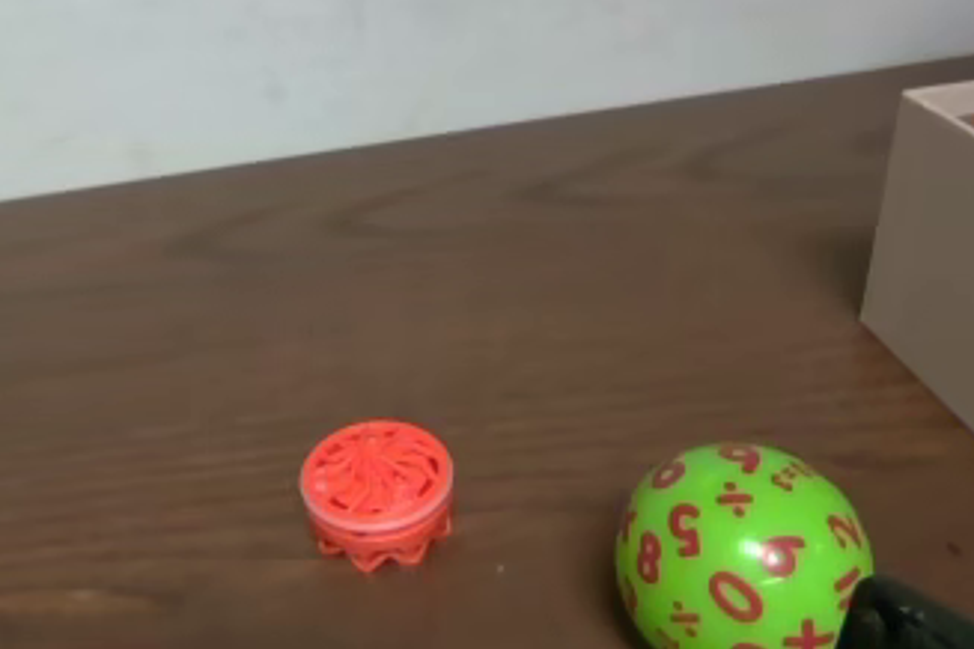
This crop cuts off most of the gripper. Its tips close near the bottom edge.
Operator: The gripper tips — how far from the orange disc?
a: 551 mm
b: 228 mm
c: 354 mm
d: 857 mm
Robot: b: 228 mm
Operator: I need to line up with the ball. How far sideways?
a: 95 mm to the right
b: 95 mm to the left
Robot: a: 95 mm to the right
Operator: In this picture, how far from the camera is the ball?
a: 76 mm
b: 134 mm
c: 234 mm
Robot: c: 234 mm
